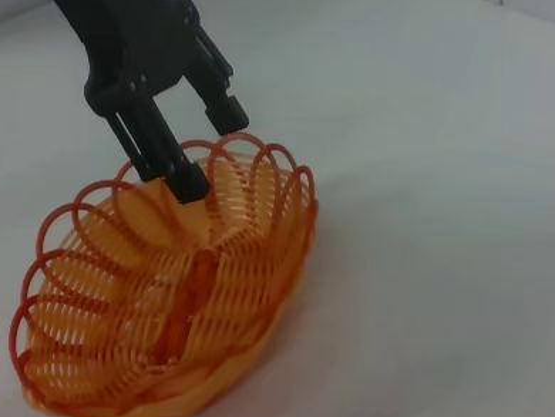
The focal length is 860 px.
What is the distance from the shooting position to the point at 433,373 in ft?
1.182

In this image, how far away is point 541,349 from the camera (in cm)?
36.0

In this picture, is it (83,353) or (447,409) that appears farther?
(83,353)

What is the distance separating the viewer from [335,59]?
621 millimetres

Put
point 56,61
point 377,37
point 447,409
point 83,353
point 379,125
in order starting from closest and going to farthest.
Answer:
point 447,409, point 83,353, point 379,125, point 377,37, point 56,61

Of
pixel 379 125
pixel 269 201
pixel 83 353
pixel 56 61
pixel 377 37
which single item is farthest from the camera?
pixel 56 61

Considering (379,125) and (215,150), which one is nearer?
(215,150)

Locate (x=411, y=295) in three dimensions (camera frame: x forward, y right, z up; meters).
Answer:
(0.401, 0.062, -0.040)

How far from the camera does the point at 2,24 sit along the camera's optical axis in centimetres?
83.1

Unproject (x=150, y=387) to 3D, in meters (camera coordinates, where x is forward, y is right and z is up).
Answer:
(0.348, -0.051, -0.072)

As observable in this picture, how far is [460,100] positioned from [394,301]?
7.29 inches

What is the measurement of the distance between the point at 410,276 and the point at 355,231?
4.9 cm

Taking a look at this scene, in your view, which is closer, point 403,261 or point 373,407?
point 373,407

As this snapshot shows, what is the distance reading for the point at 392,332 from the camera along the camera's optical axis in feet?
1.262

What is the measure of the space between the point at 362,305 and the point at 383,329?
20 millimetres

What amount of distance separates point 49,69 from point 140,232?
32.7cm

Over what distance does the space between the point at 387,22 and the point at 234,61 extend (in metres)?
0.120

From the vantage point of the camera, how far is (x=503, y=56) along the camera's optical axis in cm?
57.1

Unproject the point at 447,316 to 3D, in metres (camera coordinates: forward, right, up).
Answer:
(0.385, 0.075, -0.048)

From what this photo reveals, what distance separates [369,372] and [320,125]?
0.217 m

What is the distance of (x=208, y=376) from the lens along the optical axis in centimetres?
35.4

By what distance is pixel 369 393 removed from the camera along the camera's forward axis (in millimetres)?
358

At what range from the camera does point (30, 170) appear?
1.896 ft
